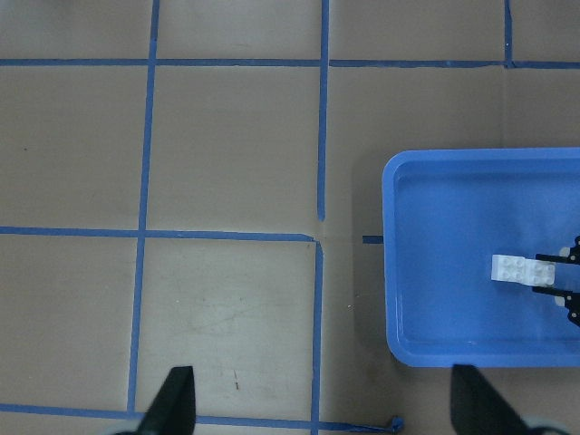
- the blue tray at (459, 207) offset from gripper (L/R) (inches): right 8.1
- Tool tip up/down in camera frame to the blue tray: up
- TCP lateral offset to the white block at (510, 269) (inches): right 10.1
- end effector to the blue tray axial (inches): 15.3
- fingers to the white block at (510, 269) forward along the tool axis (inches): 14.0
